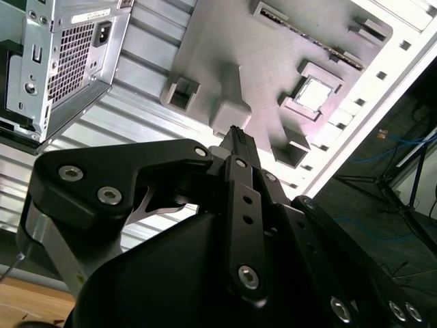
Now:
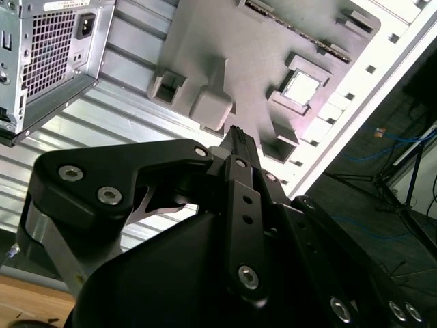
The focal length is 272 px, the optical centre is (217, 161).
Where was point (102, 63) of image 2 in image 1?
[116, 70]
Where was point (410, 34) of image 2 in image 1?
[421, 41]
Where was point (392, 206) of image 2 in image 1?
[395, 208]
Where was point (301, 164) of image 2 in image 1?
[311, 168]
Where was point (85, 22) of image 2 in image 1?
[102, 30]
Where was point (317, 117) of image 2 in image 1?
[327, 122]
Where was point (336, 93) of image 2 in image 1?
[347, 99]
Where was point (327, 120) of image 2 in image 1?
[337, 125]
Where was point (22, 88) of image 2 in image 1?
[49, 99]
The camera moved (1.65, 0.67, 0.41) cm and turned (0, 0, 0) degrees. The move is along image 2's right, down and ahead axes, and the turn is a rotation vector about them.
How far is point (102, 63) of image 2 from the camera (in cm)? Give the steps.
Same point in image 1: (116, 70)
Lens distortion: small
Corrected for the turn = (116, 70) rotated by (0, 0, 0) degrees = (116, 70)
Disparity in x = 116 − 102 = 14 px
Pixels from centre = 116 − 217 = -101 px
Depth = (focal length × move right − pixels from centre × move ahead) / disparity = (272 × 1.65 − (-101) × 0.41) / 14 = (448.8 − (-41.41)) / 14 = 490.21 / 14 = 35.0 cm
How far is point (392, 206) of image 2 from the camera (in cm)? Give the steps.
Same point in image 1: (395, 208)
Lens distortion: small
Corrected for the turn = (395, 208) rotated by (0, 0, 0) degrees = (395, 208)
Disparity in x = 395 − 392 = 3 px, too small to triangulate
Depth by eye ≈ 112.3 cm
